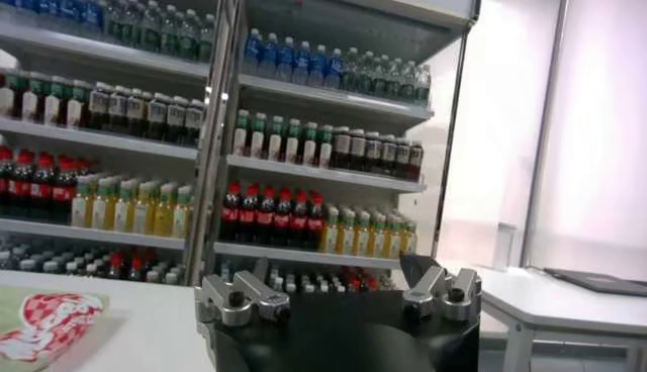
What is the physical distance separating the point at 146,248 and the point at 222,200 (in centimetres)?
40.4

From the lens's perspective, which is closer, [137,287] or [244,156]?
[137,287]

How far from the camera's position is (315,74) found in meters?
1.452

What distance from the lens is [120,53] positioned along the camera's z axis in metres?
1.264

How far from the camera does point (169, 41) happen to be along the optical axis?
132.9 centimetres

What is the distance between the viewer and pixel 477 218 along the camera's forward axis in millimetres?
2172

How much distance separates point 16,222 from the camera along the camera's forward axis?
1.179 m

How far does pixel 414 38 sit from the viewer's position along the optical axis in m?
1.564

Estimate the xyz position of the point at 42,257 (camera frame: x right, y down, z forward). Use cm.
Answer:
(-109.7, 25.8, 128.2)

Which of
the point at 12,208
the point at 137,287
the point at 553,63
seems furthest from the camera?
the point at 553,63

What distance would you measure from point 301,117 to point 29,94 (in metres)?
1.083

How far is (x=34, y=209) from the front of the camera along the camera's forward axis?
123.3 centimetres

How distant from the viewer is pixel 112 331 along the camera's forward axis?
0.465 m

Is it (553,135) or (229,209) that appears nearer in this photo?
(229,209)

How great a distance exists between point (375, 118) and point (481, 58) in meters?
0.951

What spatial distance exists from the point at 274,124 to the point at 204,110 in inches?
11.55

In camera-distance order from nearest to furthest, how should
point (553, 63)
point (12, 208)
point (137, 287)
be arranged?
point (137, 287), point (12, 208), point (553, 63)

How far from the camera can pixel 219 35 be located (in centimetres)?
119.9

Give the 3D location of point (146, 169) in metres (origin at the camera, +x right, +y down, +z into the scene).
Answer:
(-0.849, -0.098, 1.561)

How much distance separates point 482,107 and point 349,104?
1106 millimetres

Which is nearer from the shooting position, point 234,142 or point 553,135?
point 234,142

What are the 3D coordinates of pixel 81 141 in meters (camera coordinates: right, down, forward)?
(-0.912, -0.182, 1.231)

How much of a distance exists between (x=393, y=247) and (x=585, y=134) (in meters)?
1.748
